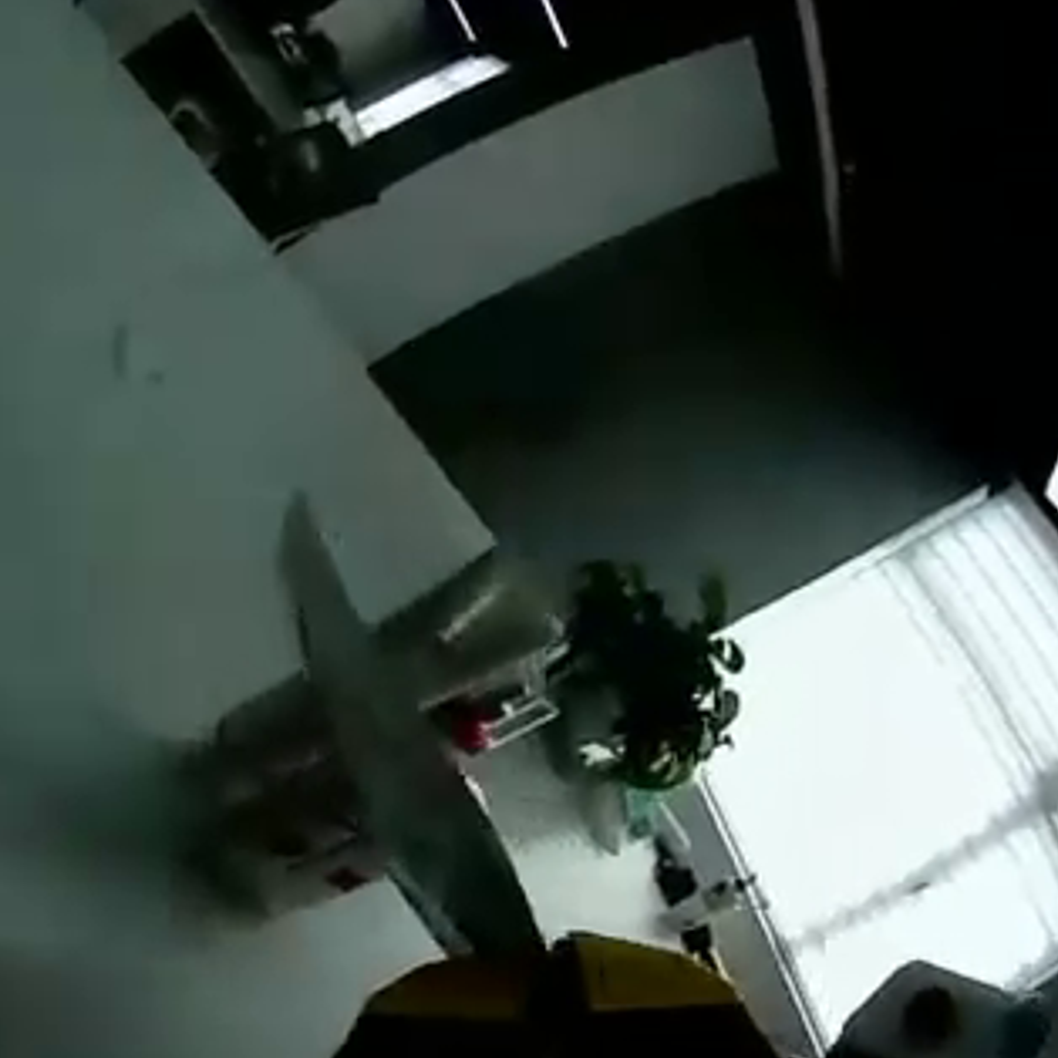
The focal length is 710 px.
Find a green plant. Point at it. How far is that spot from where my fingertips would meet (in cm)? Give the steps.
Where the fingertips would meet: pixel (518, 889), depth: about 12.4 cm
Green plant: pixel (665, 672), depth: about 110.6 cm
Ahead = object depth - fingertip depth = 110.6 - 12.4 = 98.2 cm
Right of the fingertips: about 21.2 cm
Down from the fingertips: about 3.9 cm
Distance = sqrt(ahead^2 + right^2 + down^2) = sqrt(98.2^2 + 21.2^2 + 3.9^2) = 100.5 cm
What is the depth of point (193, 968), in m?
0.241
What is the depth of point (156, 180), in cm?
57.8
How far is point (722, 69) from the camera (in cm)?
228.3
